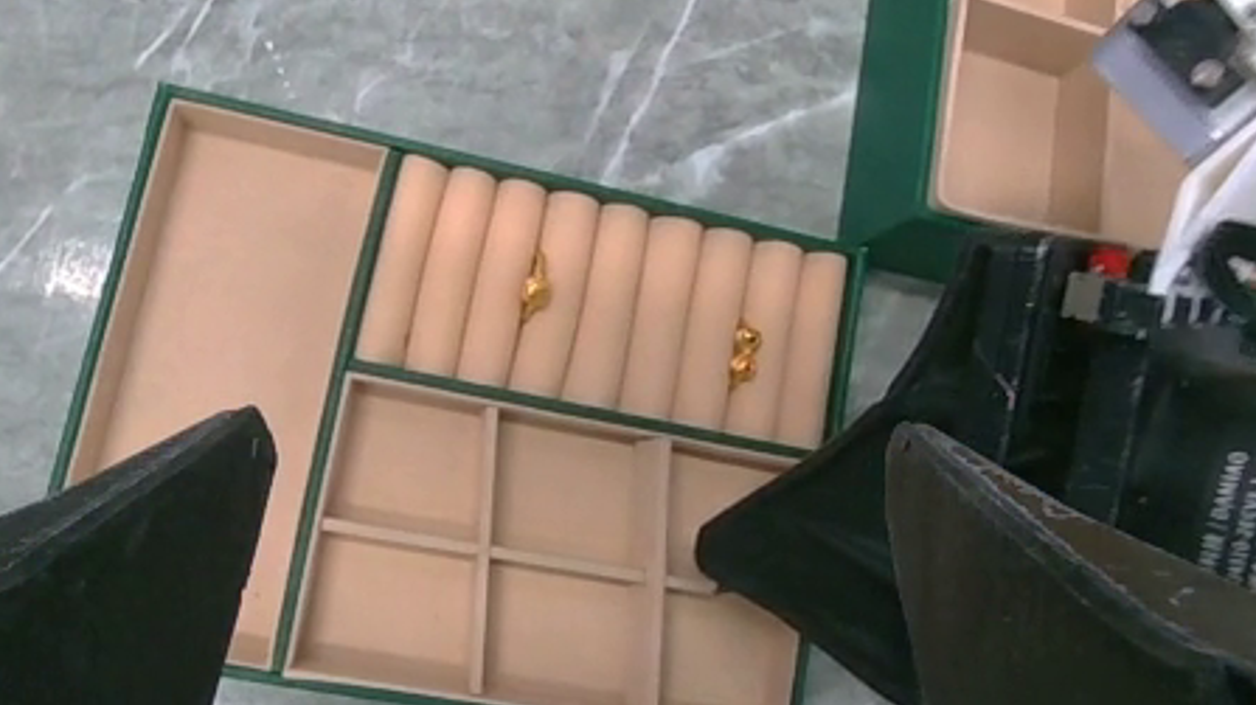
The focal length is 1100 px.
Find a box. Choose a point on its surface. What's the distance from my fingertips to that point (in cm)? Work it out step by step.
Where the fingertips would meet: at (573, 444), depth ≈ 14.9 cm
Box: at (518, 374), depth ≈ 31.9 cm
Ahead = object depth − fingertip depth = 31.9 − 14.9 = 17.0 cm
Right of the fingertips ≈ -2.3 cm
Down from the fingertips ≈ 0.0 cm
Straight-line distance = √(ahead² + right² + down²) = √(17.0² + (-2.3)² + 0.0²) = 17.2 cm
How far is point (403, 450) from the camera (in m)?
0.32
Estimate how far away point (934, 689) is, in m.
0.13
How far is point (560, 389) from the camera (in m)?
0.32
